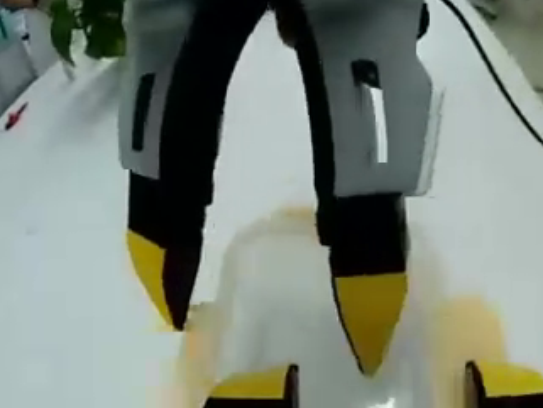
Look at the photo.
Input: What's the depth of the spot at pixel column 440, row 259 in this frame, in centimeters? No need to be exact.
Output: 23
Input: What's the depth of the spot at pixel column 425, row 259 in this frame, in centimeters? No need to be exact.
Output: 23
Input: What's the depth of the spot at pixel column 173, row 93 in this frame, in centimeters? No need to be exact.
Output: 11
Input: What's the depth of the spot at pixel column 513, row 68 in this frame, in centimeters? No need to be exact.
Output: 38
Input: What's the depth of the spot at pixel column 466, row 300 in this frame, in centimeters? No need to be exact.
Output: 20
Input: What's the depth of the spot at pixel column 521, row 187 in this frame, in centimeters? No need to be exact.
Output: 25
Input: From where this photo was taken, how far away is the spot at pixel column 454, row 222, in centimeters? No need to be exact.
Output: 25
Input: Measure the straight-line distance from the spot at pixel column 173, row 93 to the spot at pixel column 425, row 259. I need it in centimeters. No need to be exact.
Output: 20
